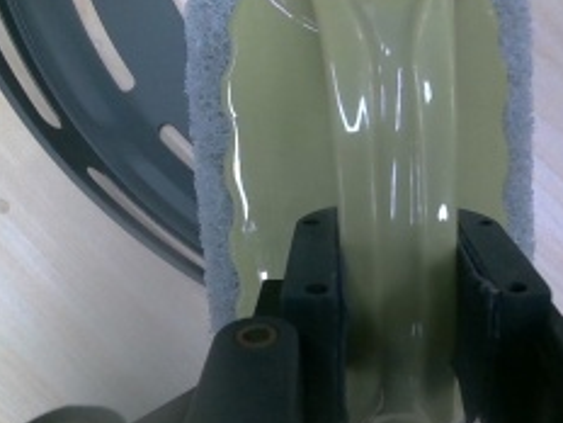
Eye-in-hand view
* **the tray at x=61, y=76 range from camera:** 24 centimeters
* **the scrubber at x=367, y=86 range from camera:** 9 centimeters
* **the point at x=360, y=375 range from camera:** 9 centimeters
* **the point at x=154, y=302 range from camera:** 25 centimeters
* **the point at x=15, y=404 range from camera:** 26 centimeters
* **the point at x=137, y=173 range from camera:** 24 centimeters
